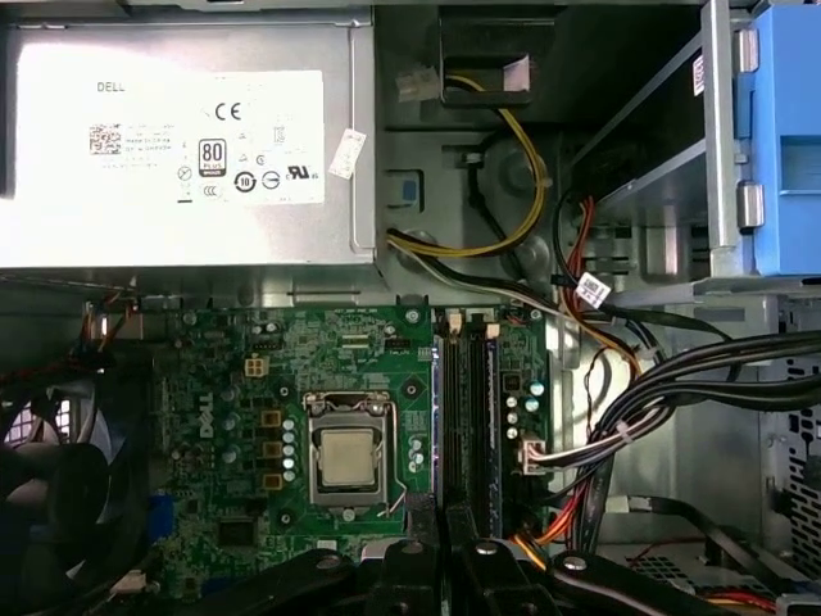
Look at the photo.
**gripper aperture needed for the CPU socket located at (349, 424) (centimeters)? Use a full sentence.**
The real width of the CPU socket located at (349, 424) is roughly 4.5cm.

